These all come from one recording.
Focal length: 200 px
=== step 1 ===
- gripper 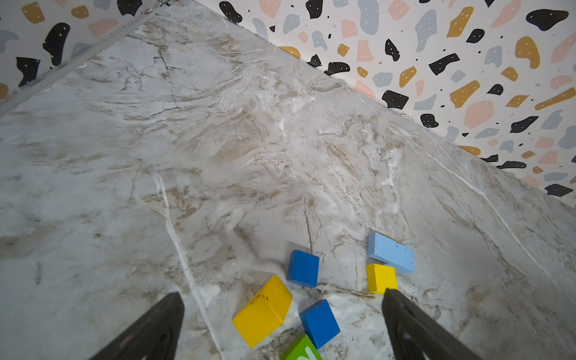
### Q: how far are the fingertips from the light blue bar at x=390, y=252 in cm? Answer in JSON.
{"value_cm": 22.1}

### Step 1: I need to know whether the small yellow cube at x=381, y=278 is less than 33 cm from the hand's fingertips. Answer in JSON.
{"value": true}

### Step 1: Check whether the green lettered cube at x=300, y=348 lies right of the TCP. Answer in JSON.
{"value": true}

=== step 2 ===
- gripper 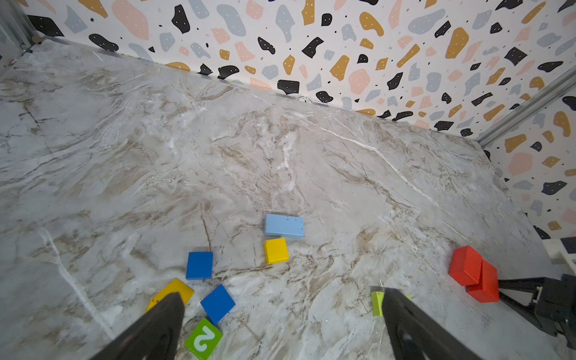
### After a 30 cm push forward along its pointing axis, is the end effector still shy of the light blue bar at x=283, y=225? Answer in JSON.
{"value": false}

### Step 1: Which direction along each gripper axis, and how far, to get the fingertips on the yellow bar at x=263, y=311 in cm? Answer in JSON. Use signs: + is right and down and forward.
{"right_cm": -1.8, "down_cm": 8.3, "forward_cm": 5.5}

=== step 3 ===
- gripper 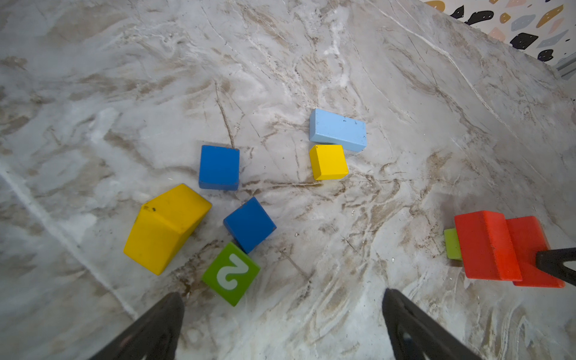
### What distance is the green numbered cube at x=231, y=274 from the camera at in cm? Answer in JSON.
{"value_cm": 14.2}

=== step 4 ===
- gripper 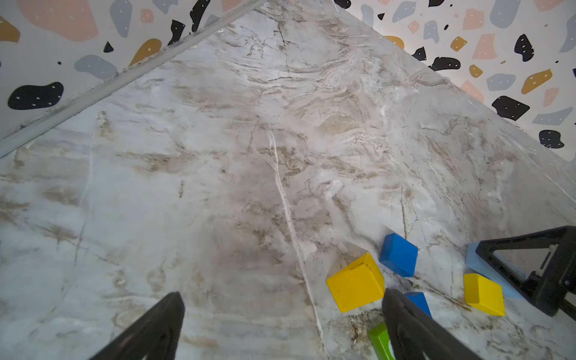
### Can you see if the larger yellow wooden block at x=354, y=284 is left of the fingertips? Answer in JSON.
{"value": false}

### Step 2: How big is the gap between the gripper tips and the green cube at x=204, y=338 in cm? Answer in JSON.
{"value_cm": 18.9}

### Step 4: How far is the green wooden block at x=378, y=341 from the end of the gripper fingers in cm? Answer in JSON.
{"value_cm": 13.2}

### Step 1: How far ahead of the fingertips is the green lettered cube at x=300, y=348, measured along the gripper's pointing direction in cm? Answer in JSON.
{"value_cm": 4.4}

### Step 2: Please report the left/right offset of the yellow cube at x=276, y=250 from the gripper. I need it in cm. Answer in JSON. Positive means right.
{"right_cm": -0.9}

